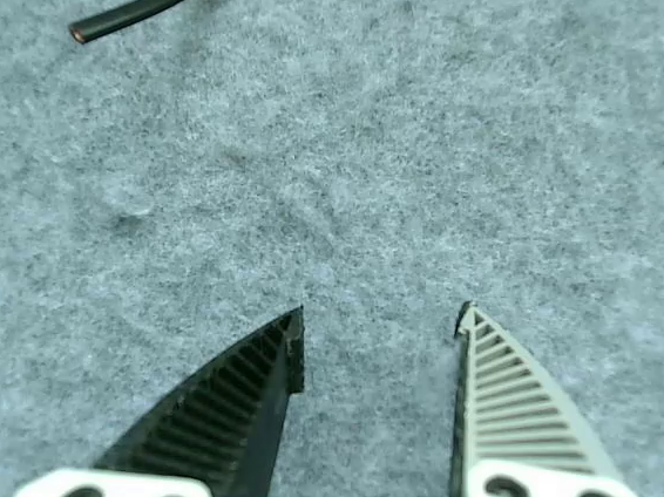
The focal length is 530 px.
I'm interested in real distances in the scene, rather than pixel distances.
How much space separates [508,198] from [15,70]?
0.136m

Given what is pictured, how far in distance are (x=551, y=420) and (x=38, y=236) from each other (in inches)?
5.12

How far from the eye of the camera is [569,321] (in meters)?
0.136

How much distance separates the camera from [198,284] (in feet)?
0.456

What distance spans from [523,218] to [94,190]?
0.370ft

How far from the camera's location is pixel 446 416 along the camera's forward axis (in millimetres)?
136

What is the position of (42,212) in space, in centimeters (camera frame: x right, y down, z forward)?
(-7.7, -0.9, 14.1)

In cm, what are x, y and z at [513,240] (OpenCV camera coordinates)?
(4.7, -0.2, 13.7)

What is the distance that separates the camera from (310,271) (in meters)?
0.138

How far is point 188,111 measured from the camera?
14.1 centimetres

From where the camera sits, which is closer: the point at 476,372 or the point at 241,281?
the point at 476,372

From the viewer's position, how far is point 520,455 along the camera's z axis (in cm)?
8.6

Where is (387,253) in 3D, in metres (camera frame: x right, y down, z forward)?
(0.015, 0.001, 0.138)

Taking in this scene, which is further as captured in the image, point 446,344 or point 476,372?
point 446,344

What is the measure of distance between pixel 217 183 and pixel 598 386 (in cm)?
11.1

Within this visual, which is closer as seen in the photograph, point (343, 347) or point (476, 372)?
point (476, 372)

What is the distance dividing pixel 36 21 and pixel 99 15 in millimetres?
31

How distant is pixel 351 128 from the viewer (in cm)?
14.0

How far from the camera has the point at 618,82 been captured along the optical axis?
0.453 ft

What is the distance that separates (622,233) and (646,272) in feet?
0.038

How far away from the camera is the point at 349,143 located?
5.49 inches
